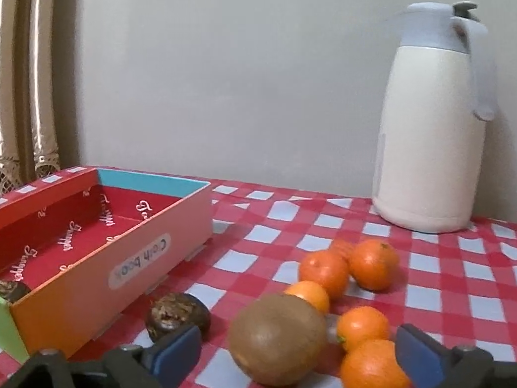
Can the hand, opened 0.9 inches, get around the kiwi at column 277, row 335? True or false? False.
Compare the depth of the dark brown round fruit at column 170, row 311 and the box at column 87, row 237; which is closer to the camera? The dark brown round fruit.
